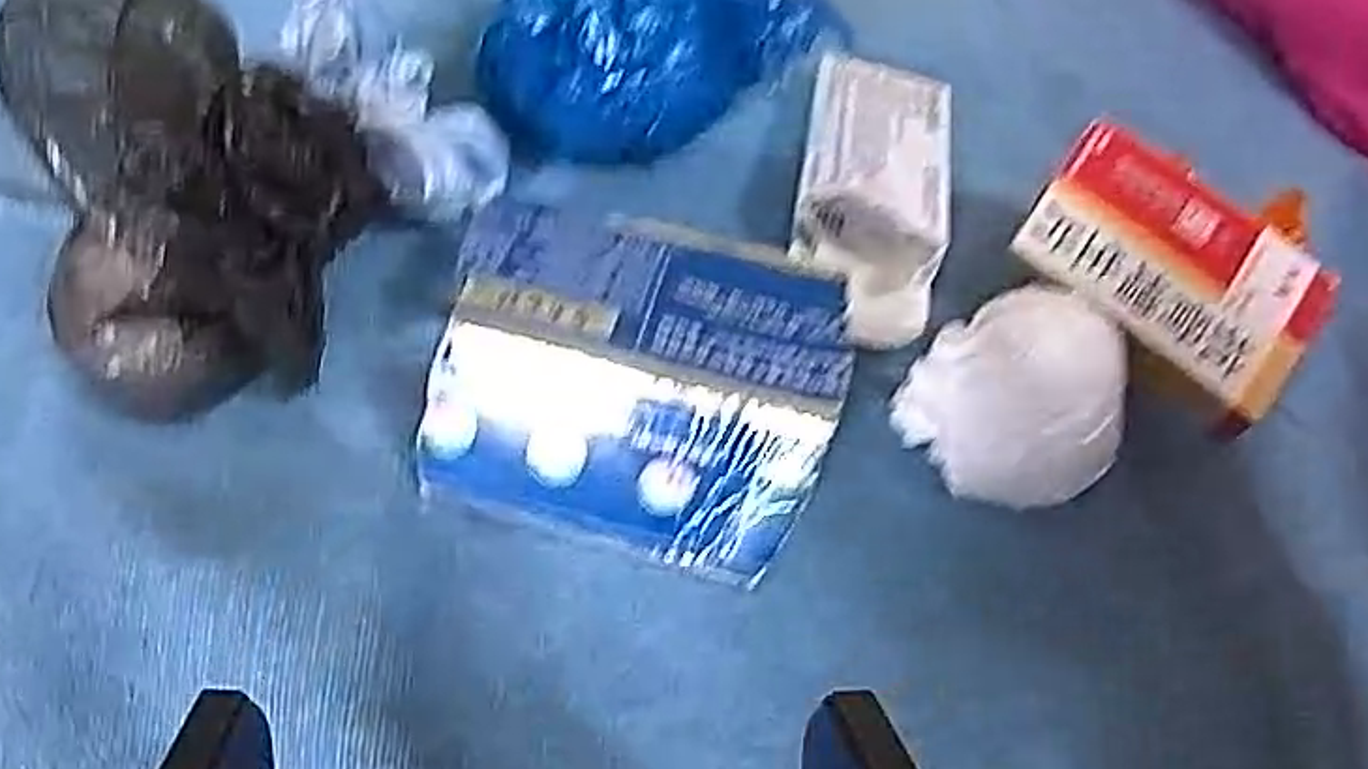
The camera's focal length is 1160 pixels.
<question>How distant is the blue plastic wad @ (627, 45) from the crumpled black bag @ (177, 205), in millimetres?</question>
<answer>137 mm</answer>
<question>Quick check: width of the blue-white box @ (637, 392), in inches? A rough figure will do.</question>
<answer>3 in</answer>
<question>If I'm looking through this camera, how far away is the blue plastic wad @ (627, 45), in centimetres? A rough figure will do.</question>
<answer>30 cm</answer>
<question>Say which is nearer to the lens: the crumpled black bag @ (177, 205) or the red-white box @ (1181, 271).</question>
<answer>the crumpled black bag</answer>
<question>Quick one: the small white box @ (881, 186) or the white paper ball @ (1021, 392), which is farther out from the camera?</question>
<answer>the small white box</answer>
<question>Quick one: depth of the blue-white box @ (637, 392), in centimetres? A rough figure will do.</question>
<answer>23 cm</answer>
